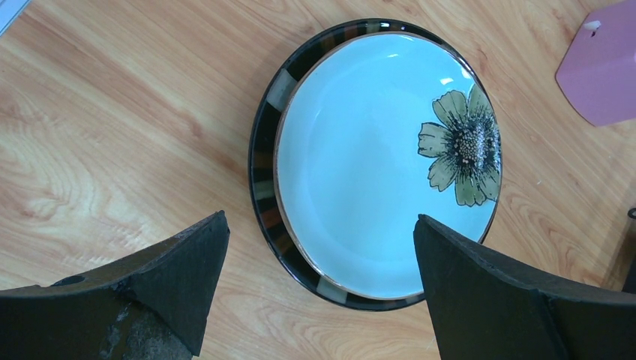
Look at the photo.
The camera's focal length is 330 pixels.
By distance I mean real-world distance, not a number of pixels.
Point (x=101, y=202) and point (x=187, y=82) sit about 9.5 centimetres from each other.
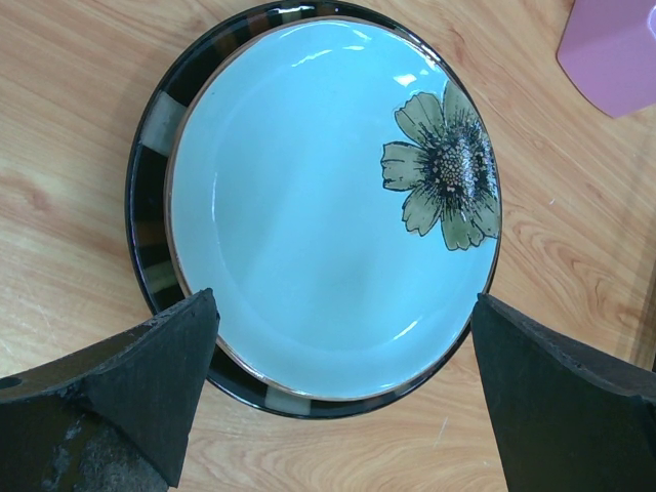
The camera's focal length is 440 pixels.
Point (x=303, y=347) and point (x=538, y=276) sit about 21.3 centimetres from each other.
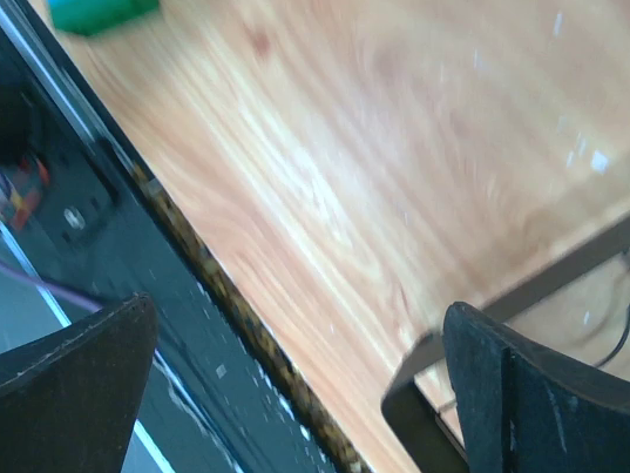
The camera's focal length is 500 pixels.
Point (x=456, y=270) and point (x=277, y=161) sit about 12.5 centimetres from each other.
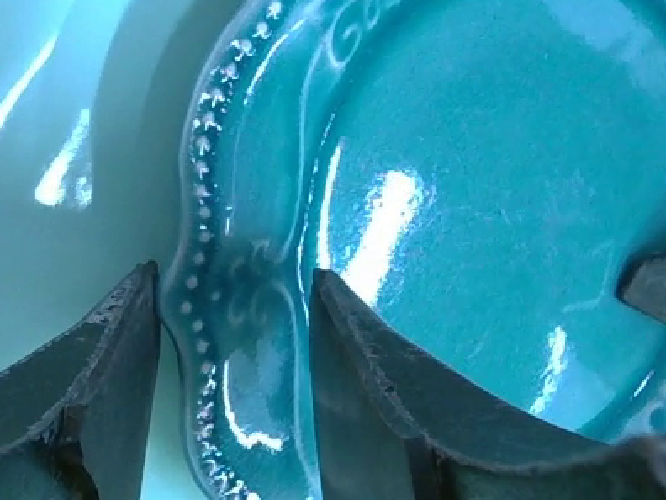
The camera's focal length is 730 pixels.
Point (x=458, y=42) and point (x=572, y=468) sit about 13.6 centimetres from each other.
